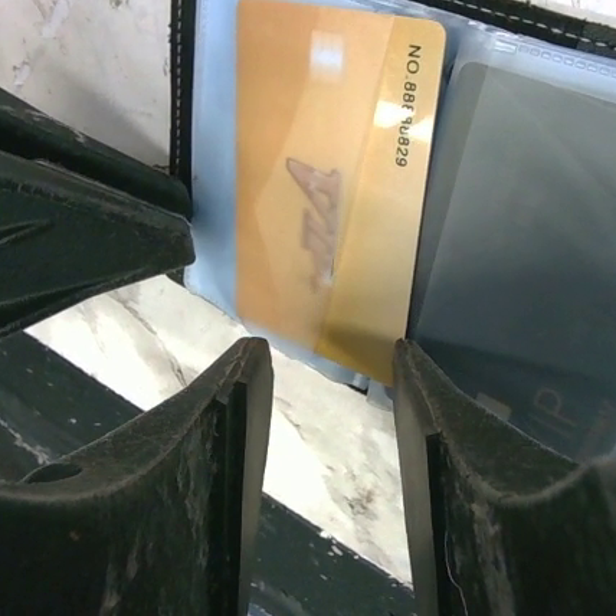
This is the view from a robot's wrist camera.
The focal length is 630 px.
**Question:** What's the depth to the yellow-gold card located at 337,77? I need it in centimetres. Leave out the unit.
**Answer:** 13.5

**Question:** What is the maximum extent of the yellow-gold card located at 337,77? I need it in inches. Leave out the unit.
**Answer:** 3.3

